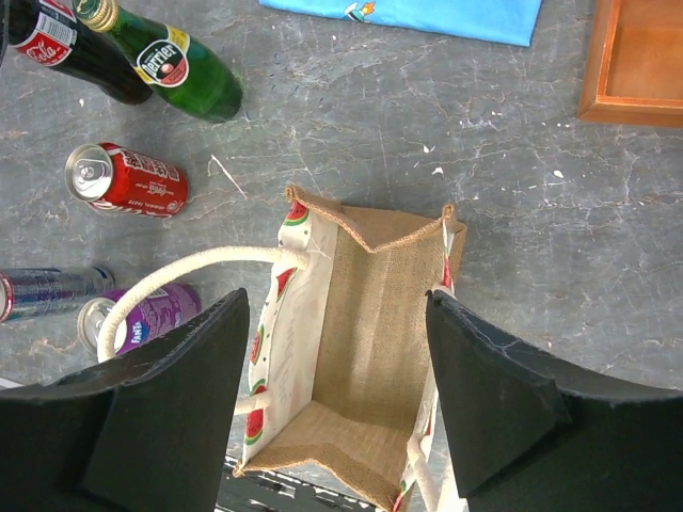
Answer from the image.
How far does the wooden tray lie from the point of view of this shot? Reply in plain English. The camera's distance to the wooden tray comes out to 37.1 centimetres.
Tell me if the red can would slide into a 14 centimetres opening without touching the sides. Yes
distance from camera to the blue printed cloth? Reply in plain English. From where the picture was taken, the blue printed cloth is about 39.4 centimetres away.
